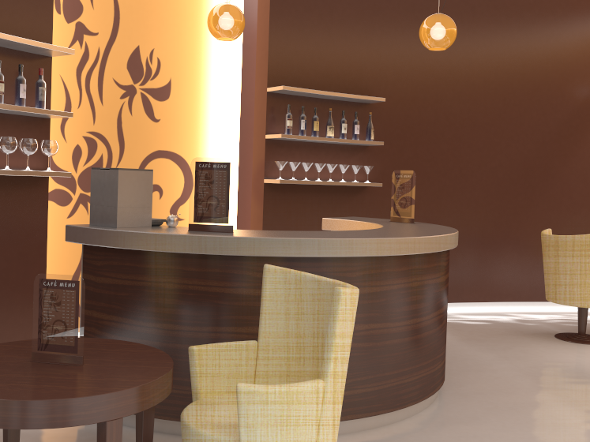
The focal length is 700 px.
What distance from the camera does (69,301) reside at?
104 inches

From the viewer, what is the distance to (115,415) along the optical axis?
2340 millimetres

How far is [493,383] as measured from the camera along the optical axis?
16.7ft

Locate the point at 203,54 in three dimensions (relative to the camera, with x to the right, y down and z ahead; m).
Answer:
(-0.92, -1.67, 6.98)

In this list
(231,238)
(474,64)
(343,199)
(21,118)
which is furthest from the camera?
(474,64)

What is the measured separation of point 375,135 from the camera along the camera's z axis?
7.38m

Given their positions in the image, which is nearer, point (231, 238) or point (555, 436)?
point (231, 238)

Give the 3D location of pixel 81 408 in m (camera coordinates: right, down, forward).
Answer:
(-0.69, 0.60, 2.27)

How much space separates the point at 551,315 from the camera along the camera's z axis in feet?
26.0

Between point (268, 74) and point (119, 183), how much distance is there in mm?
3010

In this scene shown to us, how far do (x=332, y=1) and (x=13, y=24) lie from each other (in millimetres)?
3356

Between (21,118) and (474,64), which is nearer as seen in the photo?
(21,118)

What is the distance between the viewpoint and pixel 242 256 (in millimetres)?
3708

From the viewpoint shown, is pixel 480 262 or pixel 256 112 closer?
pixel 256 112

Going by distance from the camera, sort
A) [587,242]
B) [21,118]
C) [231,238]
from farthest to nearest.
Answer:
[587,242]
[21,118]
[231,238]

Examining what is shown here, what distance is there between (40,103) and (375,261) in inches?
102

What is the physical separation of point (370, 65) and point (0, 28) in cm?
386

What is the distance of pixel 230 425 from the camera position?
2.67 meters

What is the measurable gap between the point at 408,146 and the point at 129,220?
425 centimetres

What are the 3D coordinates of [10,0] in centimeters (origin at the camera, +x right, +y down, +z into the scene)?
(-194, -151, 469)

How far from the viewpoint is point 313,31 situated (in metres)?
6.90

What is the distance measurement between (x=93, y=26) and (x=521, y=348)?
4711mm

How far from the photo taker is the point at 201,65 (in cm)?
697
